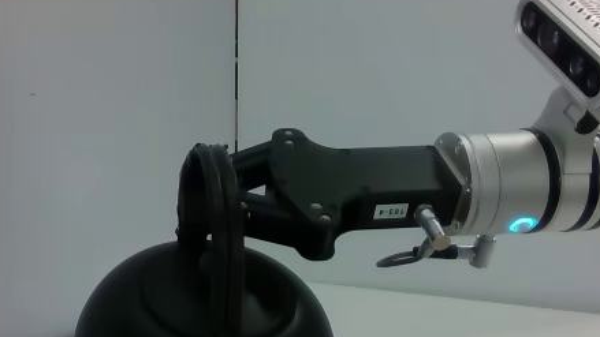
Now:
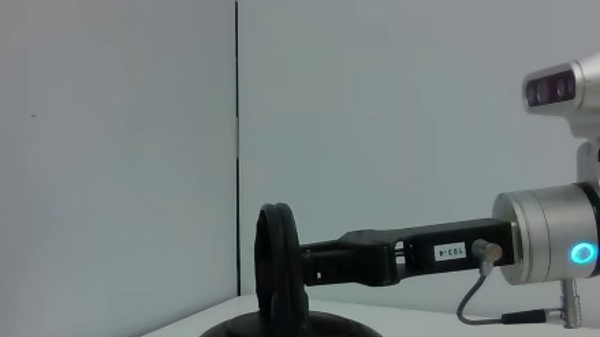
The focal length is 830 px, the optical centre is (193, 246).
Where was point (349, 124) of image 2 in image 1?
[346, 110]
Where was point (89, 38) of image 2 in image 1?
[89, 20]
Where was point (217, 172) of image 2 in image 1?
hidden
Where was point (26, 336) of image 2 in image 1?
[23, 313]
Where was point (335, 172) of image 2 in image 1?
hidden
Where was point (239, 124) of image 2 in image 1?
[238, 109]
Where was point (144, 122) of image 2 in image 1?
[142, 104]
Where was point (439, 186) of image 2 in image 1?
hidden
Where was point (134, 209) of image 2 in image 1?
[131, 190]
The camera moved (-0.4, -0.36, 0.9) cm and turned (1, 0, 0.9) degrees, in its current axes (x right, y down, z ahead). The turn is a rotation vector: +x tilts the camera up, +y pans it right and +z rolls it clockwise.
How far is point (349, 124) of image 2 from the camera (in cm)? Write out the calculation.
Same point in image 1: (346, 110)
Lens distortion: small
Corrected for the turn = (346, 110) rotated by (-1, 0, -0.9) degrees = (344, 122)
Shift in x = 344 - 349 = -5 px, too small to triangulate
Depth by eye ≈ 86.8 cm
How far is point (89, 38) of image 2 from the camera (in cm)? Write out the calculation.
Same point in image 1: (89, 20)
Lens distortion: small
Corrected for the turn = (89, 20) rotated by (-1, 0, -0.9) degrees = (86, 37)
Shift in x = 86 - 89 = -3 px, too small to triangulate
Depth by eye ≈ 70.3 cm
